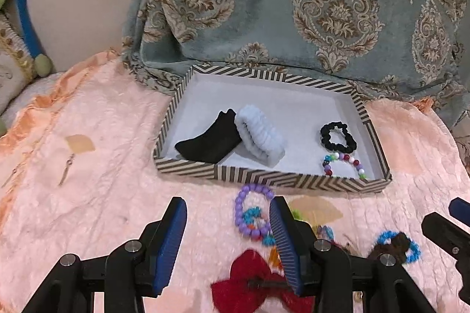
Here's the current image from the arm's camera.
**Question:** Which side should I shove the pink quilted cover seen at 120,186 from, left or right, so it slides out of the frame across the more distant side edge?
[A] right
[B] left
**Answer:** B

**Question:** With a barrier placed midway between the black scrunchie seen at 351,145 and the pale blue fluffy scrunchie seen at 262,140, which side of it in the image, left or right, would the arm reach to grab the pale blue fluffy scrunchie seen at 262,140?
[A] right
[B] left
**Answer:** B

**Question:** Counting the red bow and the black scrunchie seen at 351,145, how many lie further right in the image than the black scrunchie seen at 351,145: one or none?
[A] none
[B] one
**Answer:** A

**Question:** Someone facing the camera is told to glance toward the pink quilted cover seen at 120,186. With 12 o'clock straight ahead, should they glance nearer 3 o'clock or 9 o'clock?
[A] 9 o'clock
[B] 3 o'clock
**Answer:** B

